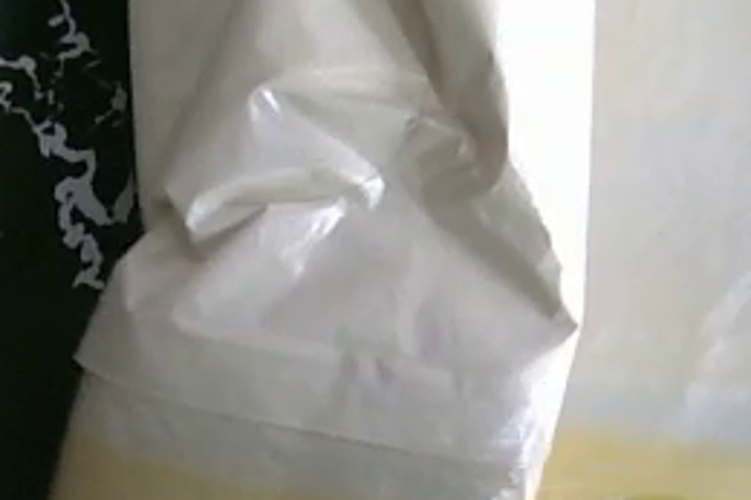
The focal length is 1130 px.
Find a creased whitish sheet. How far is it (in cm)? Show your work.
Location: (333, 333)
Edge pixels: (140, 159), (584, 190)
Apparent size = √((584 - 140)² + (190 - 159)²) = 445 px
Real size ≈ 5.6 cm
Distance from the camera = focal length × real size / apparent size = 1130 × 5.6 / 445 = 14.2 cm
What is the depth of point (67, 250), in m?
0.166
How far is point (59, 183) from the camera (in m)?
0.162
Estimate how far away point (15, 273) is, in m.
0.160
